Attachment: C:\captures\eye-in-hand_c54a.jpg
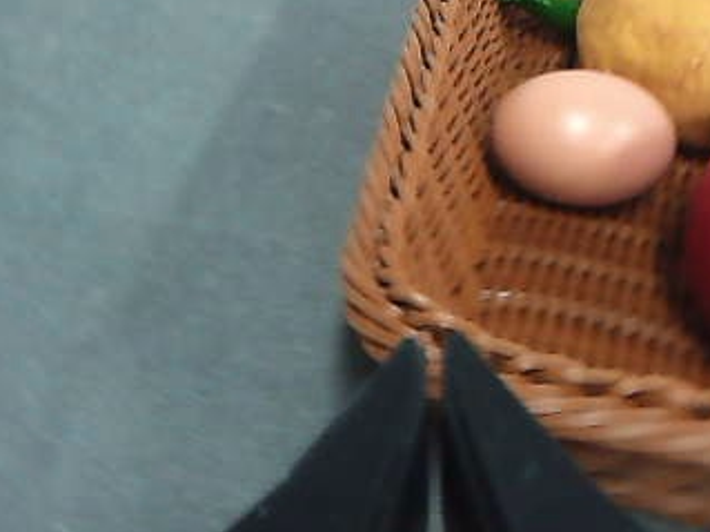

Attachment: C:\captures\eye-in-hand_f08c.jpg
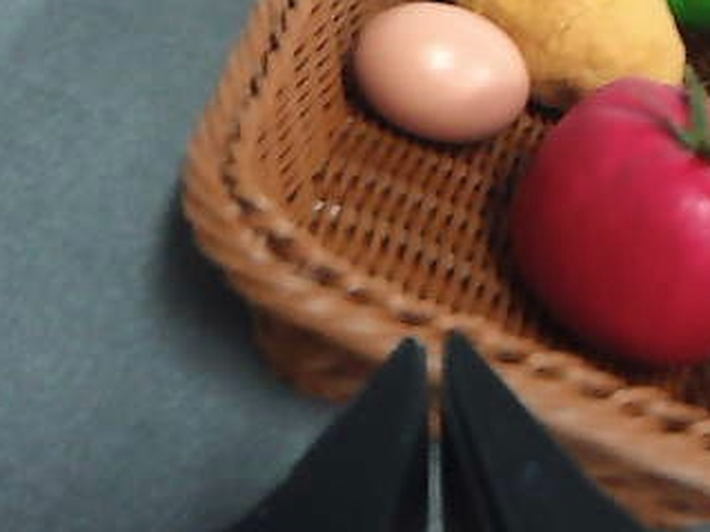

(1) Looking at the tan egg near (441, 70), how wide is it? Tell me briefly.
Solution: Probably around 5.9 centimeters.
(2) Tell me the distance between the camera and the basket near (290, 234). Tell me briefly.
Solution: About 20.6 centimeters from the camera.
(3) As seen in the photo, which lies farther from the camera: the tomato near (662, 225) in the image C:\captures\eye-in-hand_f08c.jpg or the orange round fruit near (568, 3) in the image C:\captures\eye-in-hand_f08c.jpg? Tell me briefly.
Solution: It would be the orange round fruit.
